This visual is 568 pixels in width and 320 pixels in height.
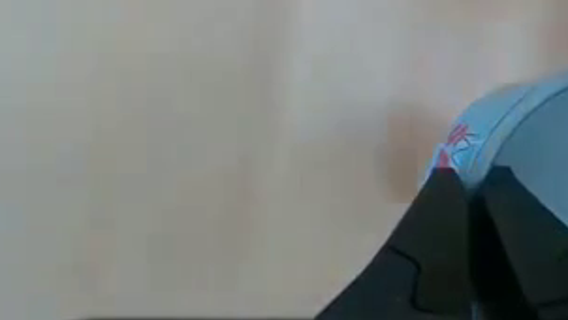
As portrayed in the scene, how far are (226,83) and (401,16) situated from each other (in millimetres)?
61

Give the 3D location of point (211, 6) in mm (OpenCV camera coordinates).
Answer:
(-22, -49, 197)

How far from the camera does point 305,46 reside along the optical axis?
19.7 cm

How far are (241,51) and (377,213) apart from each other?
67 millimetres

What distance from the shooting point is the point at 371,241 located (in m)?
0.197

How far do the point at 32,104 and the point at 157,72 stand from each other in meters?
0.037

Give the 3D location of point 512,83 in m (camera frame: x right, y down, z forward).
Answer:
(0.077, -0.025, 0.195)

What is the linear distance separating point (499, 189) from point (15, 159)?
15.6 centimetres

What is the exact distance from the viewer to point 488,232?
0.080m

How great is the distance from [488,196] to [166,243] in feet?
0.425

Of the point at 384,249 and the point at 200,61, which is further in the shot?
the point at 200,61

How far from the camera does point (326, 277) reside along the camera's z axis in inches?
7.79

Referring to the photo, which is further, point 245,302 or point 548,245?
point 245,302

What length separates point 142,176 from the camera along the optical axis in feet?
0.651

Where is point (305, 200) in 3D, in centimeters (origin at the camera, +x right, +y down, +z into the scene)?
(0.8, 1.3, 19.8)

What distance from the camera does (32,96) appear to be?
199 mm

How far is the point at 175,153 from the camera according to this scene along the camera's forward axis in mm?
198

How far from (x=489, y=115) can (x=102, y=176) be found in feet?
0.422

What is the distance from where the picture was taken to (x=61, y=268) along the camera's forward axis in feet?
0.655

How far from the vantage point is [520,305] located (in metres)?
0.067
